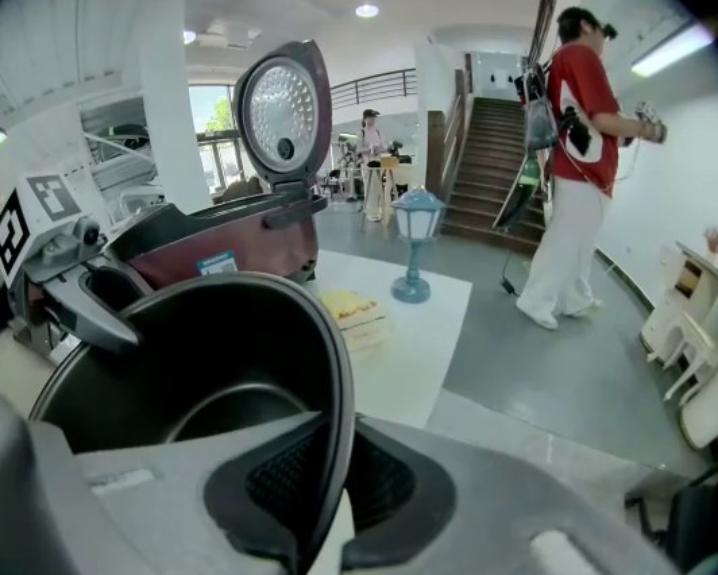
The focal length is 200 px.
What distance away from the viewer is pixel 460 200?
2430mm

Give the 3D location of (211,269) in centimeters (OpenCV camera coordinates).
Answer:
(-17.6, -2.6, 20.8)

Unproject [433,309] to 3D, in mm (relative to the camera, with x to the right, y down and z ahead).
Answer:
(131, 37, 347)

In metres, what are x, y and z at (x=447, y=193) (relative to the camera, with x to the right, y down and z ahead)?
(1.123, -1.193, 2.422)

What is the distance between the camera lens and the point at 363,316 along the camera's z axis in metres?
0.239

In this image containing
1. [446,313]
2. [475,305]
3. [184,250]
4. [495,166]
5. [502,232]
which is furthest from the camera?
[495,166]

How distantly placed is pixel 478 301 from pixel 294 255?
1.315 m

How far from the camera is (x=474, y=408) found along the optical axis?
67.8cm

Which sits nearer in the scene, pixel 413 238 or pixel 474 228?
pixel 413 238

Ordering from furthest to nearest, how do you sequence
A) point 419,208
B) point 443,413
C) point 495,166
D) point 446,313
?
point 495,166, point 443,413, point 446,313, point 419,208

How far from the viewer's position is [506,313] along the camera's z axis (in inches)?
45.39

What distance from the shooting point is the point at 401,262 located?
6.017 feet

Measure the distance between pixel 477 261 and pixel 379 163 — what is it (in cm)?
127.5

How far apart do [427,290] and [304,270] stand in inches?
8.81

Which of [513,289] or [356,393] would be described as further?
[513,289]

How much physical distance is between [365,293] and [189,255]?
295 millimetres

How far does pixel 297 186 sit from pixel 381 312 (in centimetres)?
31.8

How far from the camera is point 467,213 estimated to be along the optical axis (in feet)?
7.528

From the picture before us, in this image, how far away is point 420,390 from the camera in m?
0.216

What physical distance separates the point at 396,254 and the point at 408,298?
1.664 m

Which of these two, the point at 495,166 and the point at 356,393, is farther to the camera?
the point at 495,166

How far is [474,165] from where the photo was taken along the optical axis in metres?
2.683

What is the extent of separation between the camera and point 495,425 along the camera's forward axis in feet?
1.975
